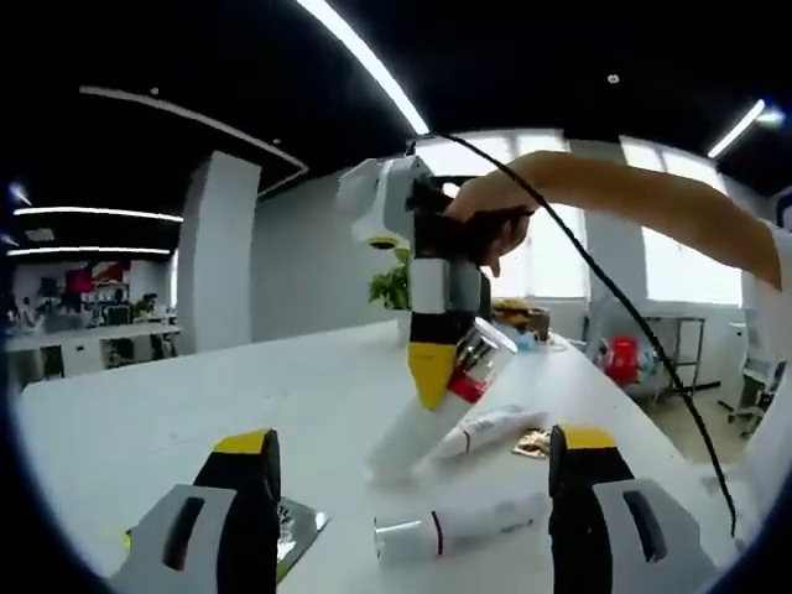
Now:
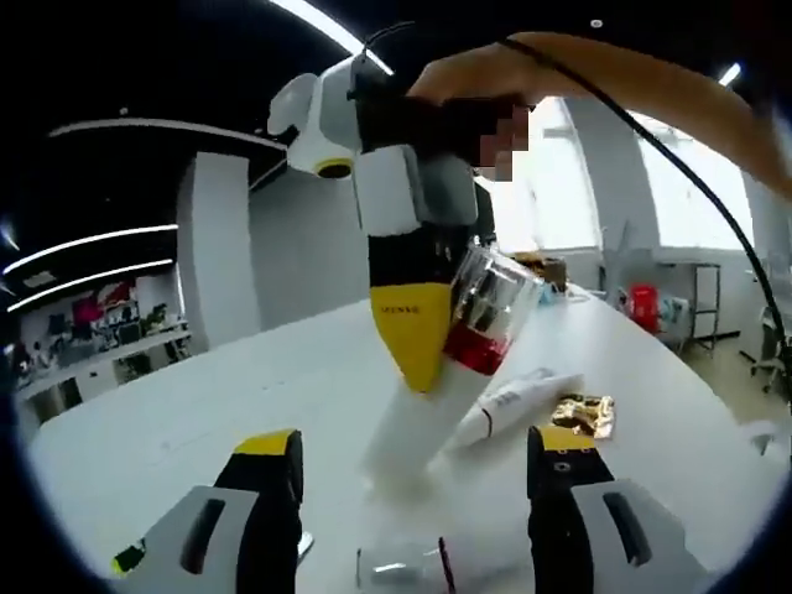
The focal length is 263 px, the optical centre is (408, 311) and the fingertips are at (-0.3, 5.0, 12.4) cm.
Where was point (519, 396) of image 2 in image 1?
[493, 424]
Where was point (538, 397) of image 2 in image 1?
[508, 427]
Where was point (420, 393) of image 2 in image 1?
[429, 411]
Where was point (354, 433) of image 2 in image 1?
[354, 439]
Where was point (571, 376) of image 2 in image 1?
[536, 413]
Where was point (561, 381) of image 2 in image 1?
[527, 417]
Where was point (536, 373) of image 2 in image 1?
[507, 408]
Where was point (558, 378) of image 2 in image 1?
[525, 414]
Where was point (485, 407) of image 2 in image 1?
[466, 429]
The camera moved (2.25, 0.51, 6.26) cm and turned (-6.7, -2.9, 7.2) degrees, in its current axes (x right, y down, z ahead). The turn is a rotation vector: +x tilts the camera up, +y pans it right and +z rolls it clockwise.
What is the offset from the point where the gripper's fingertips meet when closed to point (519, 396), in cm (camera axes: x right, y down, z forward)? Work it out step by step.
In image 1: (493, 424)
Lens distortion: too large to triangulate
Estimated depth ≈ 22.1 cm
Right of the camera ≈ 10.3 cm
Down from the camera ≈ 7.9 cm
From the fingertips = (right, down, depth) - fingertips = (10.3, 7.9, 22.1) - (-0.3, 5.0, 12.4) = (10.6, 2.9, 9.7) cm
Between the fingers? no
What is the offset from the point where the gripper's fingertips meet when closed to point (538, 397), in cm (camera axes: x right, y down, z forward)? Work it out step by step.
In image 1: (508, 427)
Lens distortion: too large to triangulate
Estimated depth ≈ 22.6 cm
Right of the camera ≈ 12.8 cm
Down from the camera ≈ 8.5 cm
From the fingertips = (right, down, depth) - fingertips = (12.8, 8.5, 22.6) - (-0.3, 5.0, 12.4) = (13.1, 3.5, 10.2) cm
Between the fingers? no
